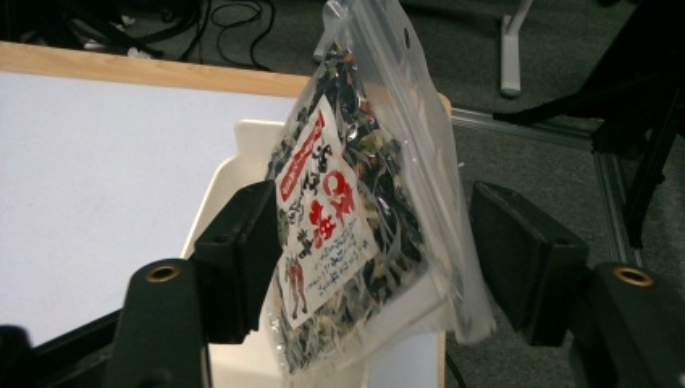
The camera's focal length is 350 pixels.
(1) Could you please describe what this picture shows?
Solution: Two black gripper fingers are on either side of a clear plastic bag of dark, dried-looking contents, above a cream-coloured container on a white table.
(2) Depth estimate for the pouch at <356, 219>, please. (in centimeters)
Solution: Approximately 16.7 cm
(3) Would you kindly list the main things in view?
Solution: Gripper fingers, clear labelled bag, cream container, white table, cables, carpeted floor
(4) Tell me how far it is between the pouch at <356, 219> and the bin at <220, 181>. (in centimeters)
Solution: Approximately 17.5 cm
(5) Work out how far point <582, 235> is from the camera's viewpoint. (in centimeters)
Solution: Approximately 102.3 cm
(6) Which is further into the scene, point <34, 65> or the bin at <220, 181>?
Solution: Point <34, 65>
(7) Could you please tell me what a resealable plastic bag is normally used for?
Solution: It is normally used to store food or other small items and keep them fresh or together.
